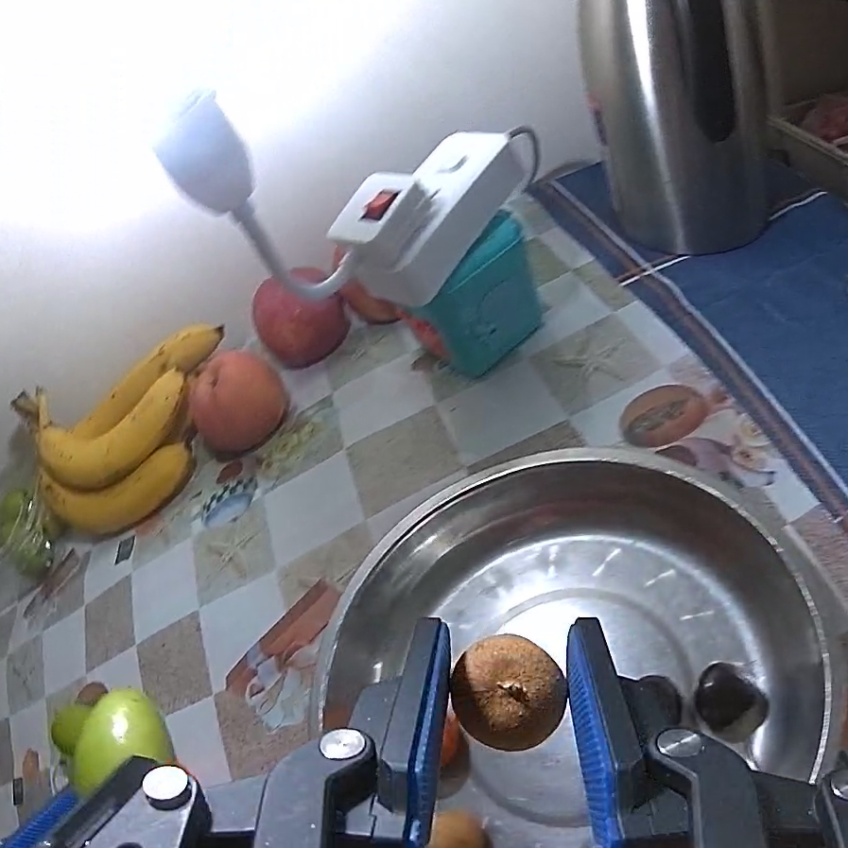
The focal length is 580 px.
Q: Suppose a calibration error shifted a marker from the brown fruit at (506, 683) to the steel kettle. In which direction is the shift, right or left?
A: right
Q: Tap the steel kettle on its left side, camera view. Does the steel kettle end up closer or farther, relative to the green fruit at (123, 726)?
A: farther
Q: To nest the brown fruit at (506, 683) onto the dark fruit at (721, 696), which horizontal direction must the brown fruit at (506, 683) move as the camera sees it: left or right?
A: right
Q: In a selfie-style mirrored version of this photo, is the dark fruit at (721, 696) on the right side?
A: no
Q: Does the green fruit at (123, 726) appear somewhere other than left of the photo's centre?
A: no
Q: Would it be incorrect to say the steel kettle sits farther from the lens than the green fruit at (123, 726)?
A: no
